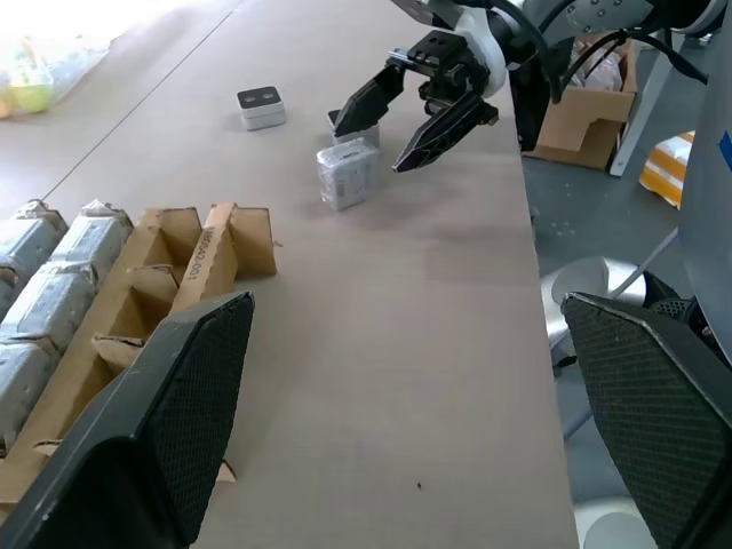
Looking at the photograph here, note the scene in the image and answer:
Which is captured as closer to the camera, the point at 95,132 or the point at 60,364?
the point at 60,364

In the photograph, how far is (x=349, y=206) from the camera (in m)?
0.342

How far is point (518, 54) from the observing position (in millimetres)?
328

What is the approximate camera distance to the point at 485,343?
0.795 feet

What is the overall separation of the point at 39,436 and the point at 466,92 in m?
0.308

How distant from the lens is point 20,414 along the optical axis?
0.188 m

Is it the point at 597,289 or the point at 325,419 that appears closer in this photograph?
the point at 325,419

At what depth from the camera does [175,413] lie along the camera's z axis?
0.065m

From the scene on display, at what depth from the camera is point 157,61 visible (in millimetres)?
539

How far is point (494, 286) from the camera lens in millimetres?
274

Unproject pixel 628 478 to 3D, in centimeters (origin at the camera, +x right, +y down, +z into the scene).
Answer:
(4.6, 3.5, 7.8)

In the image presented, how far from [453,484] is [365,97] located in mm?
283

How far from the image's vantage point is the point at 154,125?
438 mm

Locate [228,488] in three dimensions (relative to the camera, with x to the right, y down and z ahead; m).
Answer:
(-0.062, 0.094, 0.198)

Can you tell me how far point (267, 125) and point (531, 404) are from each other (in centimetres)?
34.1

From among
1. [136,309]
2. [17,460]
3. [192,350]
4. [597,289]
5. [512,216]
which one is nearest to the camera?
[192,350]

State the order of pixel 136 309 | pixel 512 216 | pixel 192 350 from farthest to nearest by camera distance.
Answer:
pixel 512 216 > pixel 136 309 > pixel 192 350

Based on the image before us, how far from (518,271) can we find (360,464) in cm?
15.5

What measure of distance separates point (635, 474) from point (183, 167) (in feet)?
1.289

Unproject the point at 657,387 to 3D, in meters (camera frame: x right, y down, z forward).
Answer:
(0.046, 0.017, 0.070)

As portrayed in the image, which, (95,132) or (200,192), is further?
(95,132)

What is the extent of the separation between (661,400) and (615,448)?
0.057 ft

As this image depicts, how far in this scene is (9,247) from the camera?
0.819 ft
